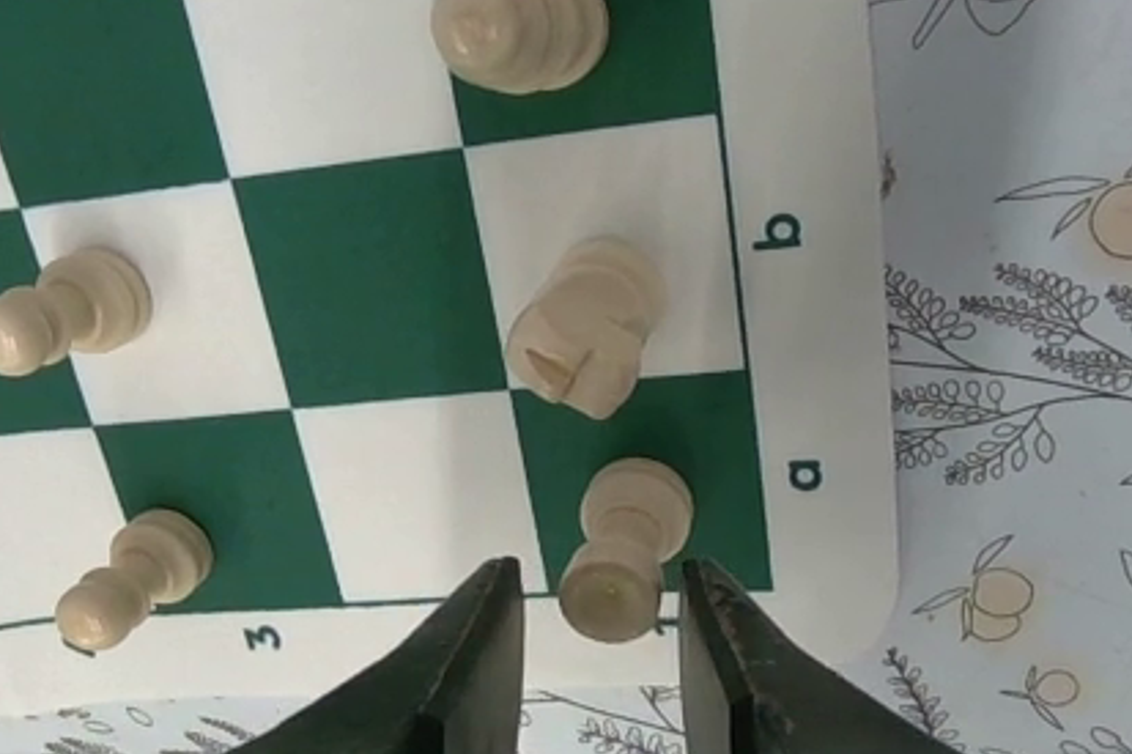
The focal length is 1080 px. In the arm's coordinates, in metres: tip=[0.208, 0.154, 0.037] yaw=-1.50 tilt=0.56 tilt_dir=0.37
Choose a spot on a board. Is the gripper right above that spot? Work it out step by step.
Board: at (141, 37)
Where the gripper would land: (593, 592)
Error right in the image ~ -0.070 m
Error up in the image ~ 0.074 m
Image right, in the arm's axes = (cos(yaw), sin(yaw)) = (cos(-1.50), sin(-1.50)) = (0.071, -0.997)
Image up, in the arm's axes = (-sin(yaw), cos(yaw)) = (0.997, 0.071)
Move = error right * image right + error up * image up = -0.070 * (0.071, -0.997) + 0.074 * (0.997, 0.071) = (0.069, 0.075) m
New position = tip + move = (0.208, 0.154) + (0.069, 0.075) = (0.277, 0.229) m
Distance to move = sqrt(0.069**2 + 0.075**2) = 0.102 m
Lined up (within 0.02 m)? 0.102 >= 0.02, so no
